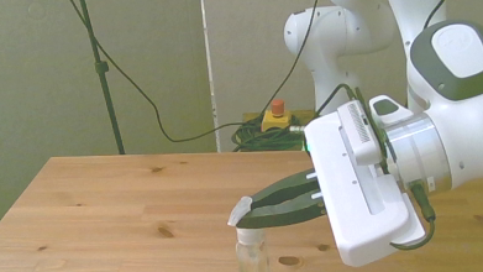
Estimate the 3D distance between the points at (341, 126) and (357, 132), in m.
0.03
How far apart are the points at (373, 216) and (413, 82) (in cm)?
16.6
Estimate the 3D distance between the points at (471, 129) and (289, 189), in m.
0.19
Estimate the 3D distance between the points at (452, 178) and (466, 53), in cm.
12.5
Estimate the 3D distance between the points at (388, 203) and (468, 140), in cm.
9.9
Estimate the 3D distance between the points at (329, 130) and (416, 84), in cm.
10.7
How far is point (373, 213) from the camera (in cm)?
45.7
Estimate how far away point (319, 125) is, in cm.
57.2
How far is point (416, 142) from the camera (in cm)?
47.0
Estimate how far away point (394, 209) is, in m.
0.45
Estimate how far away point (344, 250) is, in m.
0.45
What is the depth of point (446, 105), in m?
0.48
